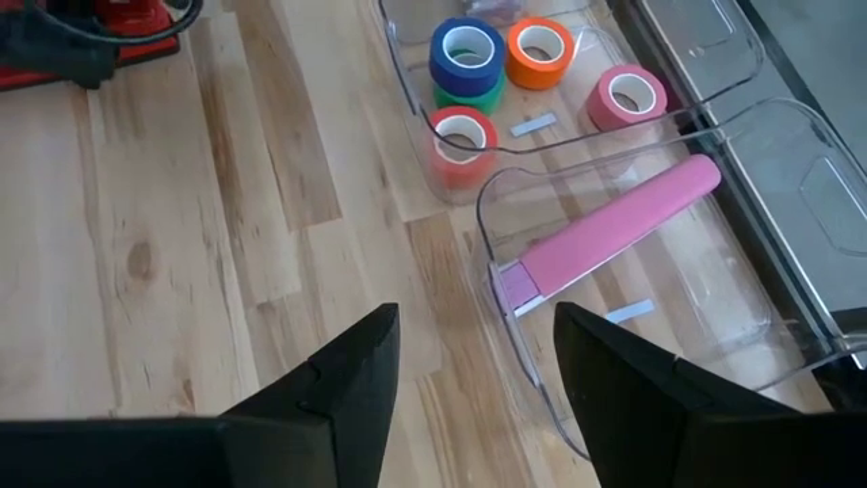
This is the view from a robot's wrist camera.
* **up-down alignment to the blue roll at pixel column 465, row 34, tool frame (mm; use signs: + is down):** -90
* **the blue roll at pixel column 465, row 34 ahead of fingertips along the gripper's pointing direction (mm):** 303
